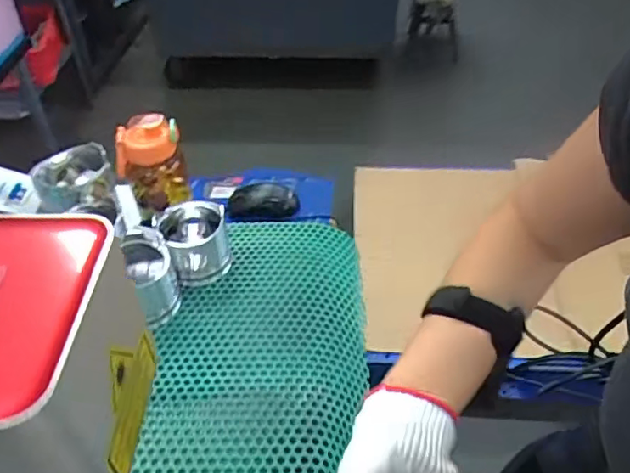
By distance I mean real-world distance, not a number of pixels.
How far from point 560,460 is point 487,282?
17.3cm

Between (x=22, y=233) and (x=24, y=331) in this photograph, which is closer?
(x=24, y=331)

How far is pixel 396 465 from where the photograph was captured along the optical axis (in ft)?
1.097

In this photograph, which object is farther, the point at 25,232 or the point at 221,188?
the point at 221,188

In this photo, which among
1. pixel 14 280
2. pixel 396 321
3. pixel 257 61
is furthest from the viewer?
pixel 257 61

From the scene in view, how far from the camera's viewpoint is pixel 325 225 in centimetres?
86.9

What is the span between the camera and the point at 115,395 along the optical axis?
0.247 m

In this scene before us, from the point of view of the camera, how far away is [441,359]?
39.1 cm

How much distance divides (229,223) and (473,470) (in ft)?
1.615

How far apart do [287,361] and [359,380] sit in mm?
92

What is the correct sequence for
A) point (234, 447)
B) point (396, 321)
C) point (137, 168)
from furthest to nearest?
point (396, 321), point (137, 168), point (234, 447)

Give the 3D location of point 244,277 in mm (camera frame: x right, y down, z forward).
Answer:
(-97, 56, 772)

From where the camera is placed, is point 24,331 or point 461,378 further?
point 461,378

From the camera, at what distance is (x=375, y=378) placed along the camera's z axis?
1388 millimetres

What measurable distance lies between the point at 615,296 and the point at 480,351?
1.361 ft

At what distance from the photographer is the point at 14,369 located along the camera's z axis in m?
0.192

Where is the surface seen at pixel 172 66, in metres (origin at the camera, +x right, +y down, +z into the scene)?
(-0.649, -0.774, 2.512)

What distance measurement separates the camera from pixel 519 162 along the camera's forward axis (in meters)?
2.018

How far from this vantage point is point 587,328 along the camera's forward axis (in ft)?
2.420

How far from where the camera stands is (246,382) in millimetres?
650

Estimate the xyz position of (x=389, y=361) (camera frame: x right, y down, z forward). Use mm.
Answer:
(191, 321, 1445)

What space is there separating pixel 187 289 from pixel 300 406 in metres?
0.232

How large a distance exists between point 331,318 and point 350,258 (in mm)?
130
